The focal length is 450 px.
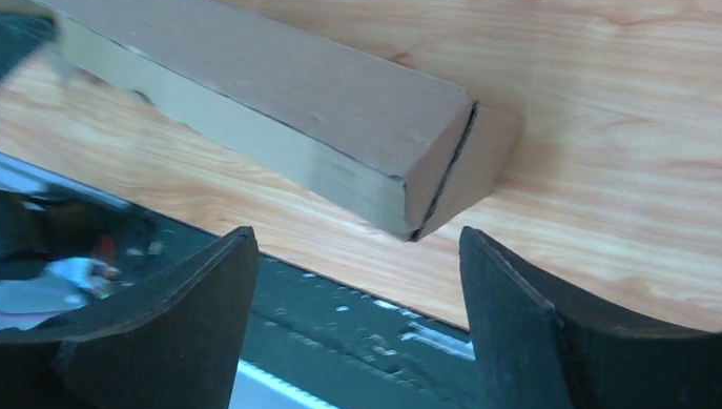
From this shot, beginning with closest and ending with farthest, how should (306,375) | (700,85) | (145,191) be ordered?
(700,85) → (306,375) → (145,191)

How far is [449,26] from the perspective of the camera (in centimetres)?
34.8

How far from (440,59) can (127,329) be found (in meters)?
0.331

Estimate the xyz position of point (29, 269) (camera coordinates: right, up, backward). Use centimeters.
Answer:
(-33.8, -6.6, -45.7)

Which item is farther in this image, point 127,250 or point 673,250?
point 127,250

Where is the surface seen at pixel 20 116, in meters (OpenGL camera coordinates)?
(-0.463, 0.120, -0.599)

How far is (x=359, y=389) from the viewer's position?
0.416m

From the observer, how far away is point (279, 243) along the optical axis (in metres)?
0.442

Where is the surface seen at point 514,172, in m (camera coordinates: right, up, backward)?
(0.117, 0.024, -0.342)

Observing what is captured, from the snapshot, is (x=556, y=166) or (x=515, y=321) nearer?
(x=515, y=321)

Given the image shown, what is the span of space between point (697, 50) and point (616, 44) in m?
0.047

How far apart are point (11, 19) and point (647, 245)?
42.4 centimetres

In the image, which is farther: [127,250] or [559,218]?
[127,250]

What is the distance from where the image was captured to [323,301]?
0.426 m

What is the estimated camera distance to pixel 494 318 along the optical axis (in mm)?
108

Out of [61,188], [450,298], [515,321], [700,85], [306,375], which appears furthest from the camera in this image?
[61,188]

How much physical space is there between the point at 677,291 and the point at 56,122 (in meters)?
0.679

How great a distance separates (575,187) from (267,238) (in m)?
0.279

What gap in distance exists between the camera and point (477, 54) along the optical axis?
0.342 metres

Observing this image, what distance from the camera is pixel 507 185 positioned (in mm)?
345

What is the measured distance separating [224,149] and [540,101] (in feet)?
0.988

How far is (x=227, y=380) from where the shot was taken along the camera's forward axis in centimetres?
11.8

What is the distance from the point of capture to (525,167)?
0.338 m
